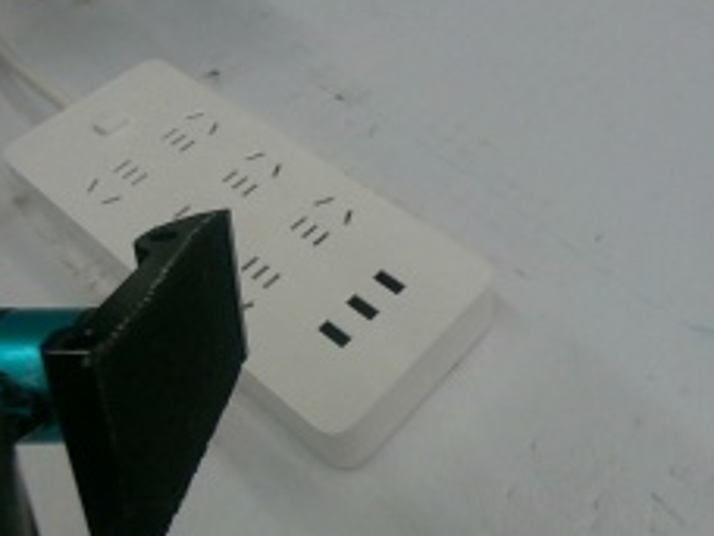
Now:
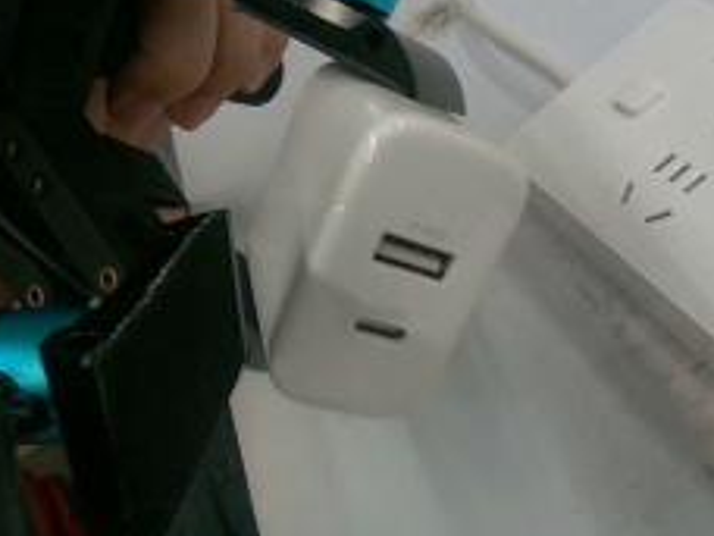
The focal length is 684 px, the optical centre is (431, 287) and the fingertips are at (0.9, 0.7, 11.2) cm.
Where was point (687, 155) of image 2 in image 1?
[135, 161]
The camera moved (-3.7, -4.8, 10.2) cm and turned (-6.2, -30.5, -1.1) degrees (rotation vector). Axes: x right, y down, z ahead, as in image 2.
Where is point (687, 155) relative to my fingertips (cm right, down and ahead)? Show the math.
In image 1: (135, 161)
Lens distortion: small
Without the rotation = (135, 161) rotated by (6.2, 30.5, 1.1) degrees = (517, 92)
Disparity in x = 517 - 687 = -170 px
Pixels from centre = 517 - 431 = 86 px
Depth = (focal length · move right - pixels from centre · move ahead) / disparity = (684 · (-3.7) - 86 · 10.2) / (-170) = (-2530.8 - 877.2) / (-170) = -3408 / (-170) = 20.0 cm
Right of the camera = (x - centre x) · depth / focal length = (687 - 431) · 20.0 / 684 = 7.5 cm
Down from the camera = (y - centre y) · depth / focal length = (155 - 287) · 20.0 / 684 = -3.9 cm
Offset = (right, down, depth) - fingertips = (7.5, -3.9, 20.0) - (0.9, 0.7, 11.2) = (6.6, -4.6, 8.8) cm
Between the fingers? no
